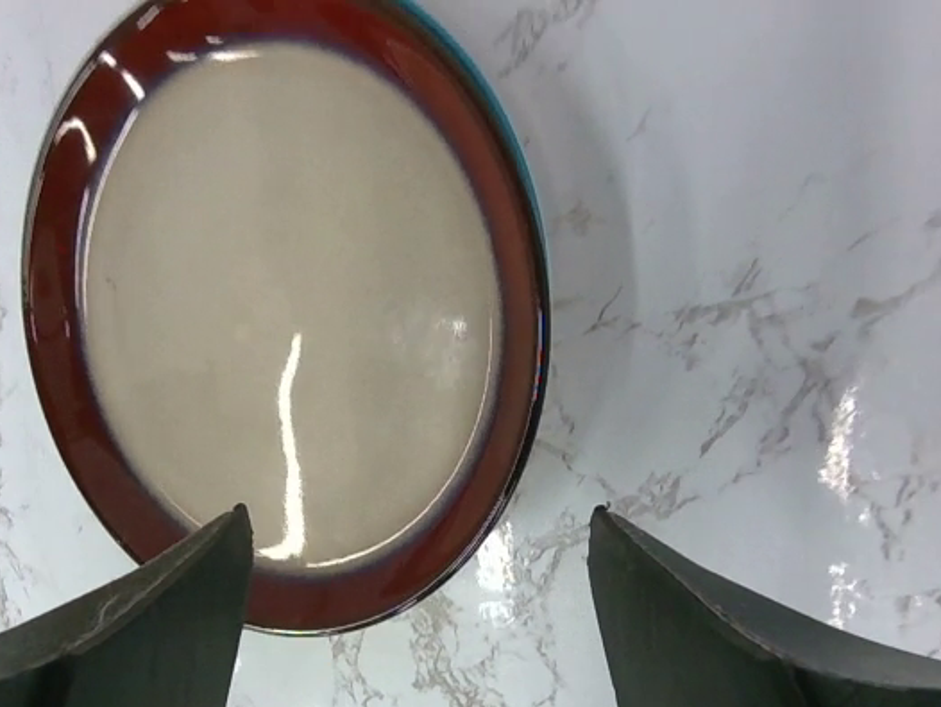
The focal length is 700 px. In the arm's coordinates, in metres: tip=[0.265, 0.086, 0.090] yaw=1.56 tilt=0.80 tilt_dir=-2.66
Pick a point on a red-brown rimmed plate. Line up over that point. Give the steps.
Red-brown rimmed plate: at (389, 36)
Spot straight below the gripper: (503, 474)
Gap right in the picture ≈ -0.031 m
Gap up in the picture ≈ 0.117 m
Picture right, in the arm's axes = (cos(yaw), sin(yaw)) = (cos(1.56), sin(1.56)) = (0.011, 1.000)
Picture up, in the arm's axes = (-sin(yaw), cos(yaw)) = (-1.000, 0.011)
Move = gap right × picture right + gap up × picture up = -0.031 × (0.011, 1.000) + 0.117 × (-1.000, 0.011) = (-0.117, -0.030) m
New position = tip + move = (0.265, 0.086) + (-0.117, -0.030) = (0.148, 0.056) m
Distance to move = √((-0.117)² + (-0.030)²) = 0.121 m
Lined up before moving (within 0.02 m)? 0.121 ≥ 0.02, so no
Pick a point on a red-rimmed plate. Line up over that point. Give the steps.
Red-rimmed plate: at (167, 40)
Spot straight below the gripper: (503, 474)
Gap right in the picture ≈ -0.113 m
Gap up in the picture ≈ 0.131 m
Picture right, in the arm's axes = (cos(yaw), sin(yaw)) = (cos(1.56), sin(1.56)) = (0.011, 1.000)
Picture up, in the arm's axes = (-sin(yaw), cos(yaw)) = (-1.000, 0.011)
Move = gap right × picture right + gap up × picture up = -0.113 × (0.011, 1.000) + 0.131 × (-1.000, 0.011) = (-0.132, -0.112) m
New position = tip + move = (0.265, 0.086) + (-0.132, -0.112) = (0.133, -0.026) m
Distance to move = √((-0.132)² + (-0.112)²) = 0.173 m
Lined up before moving (within 0.02 m)? 0.173 ≥ 0.02, so no
